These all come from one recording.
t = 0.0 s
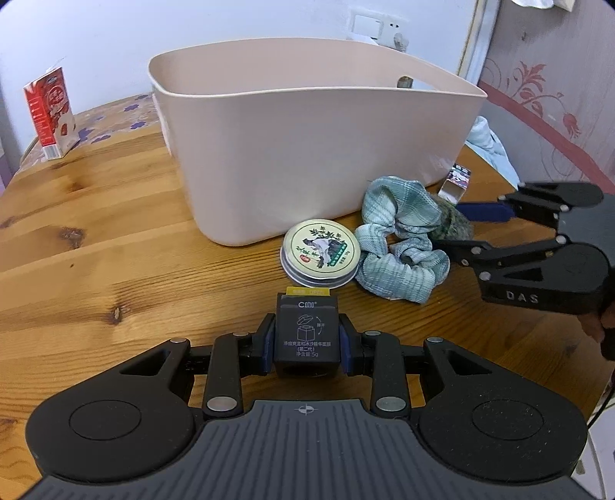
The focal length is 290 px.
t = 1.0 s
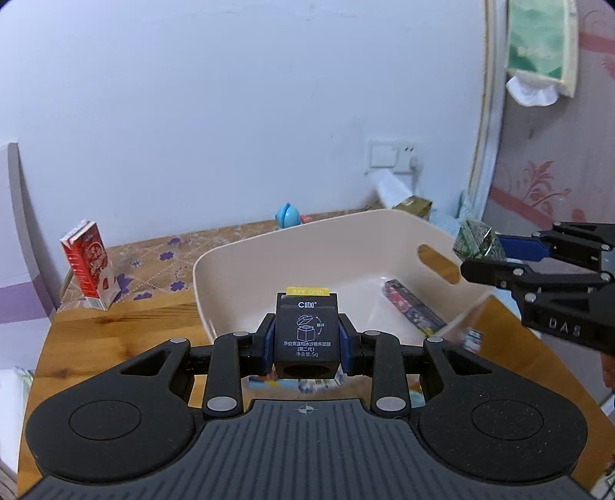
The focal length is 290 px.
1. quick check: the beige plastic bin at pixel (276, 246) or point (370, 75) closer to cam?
The beige plastic bin at pixel (276, 246)
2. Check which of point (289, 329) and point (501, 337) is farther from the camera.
Point (501, 337)
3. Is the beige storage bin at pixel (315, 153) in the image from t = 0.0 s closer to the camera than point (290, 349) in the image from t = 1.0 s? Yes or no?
No
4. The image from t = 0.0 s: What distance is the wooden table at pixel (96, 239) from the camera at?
8 in
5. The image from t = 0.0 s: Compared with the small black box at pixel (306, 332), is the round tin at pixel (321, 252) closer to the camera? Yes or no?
No
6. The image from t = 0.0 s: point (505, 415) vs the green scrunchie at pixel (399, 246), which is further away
The green scrunchie at pixel (399, 246)
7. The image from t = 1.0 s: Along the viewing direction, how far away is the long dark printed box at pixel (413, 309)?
15 in
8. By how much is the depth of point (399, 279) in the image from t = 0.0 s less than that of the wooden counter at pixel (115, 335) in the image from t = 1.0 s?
6 in
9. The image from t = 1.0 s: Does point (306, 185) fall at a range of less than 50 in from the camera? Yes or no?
Yes
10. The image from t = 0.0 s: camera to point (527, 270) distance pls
5 in
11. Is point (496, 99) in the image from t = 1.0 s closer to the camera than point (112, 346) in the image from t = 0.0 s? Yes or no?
No
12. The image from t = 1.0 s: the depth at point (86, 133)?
16 in
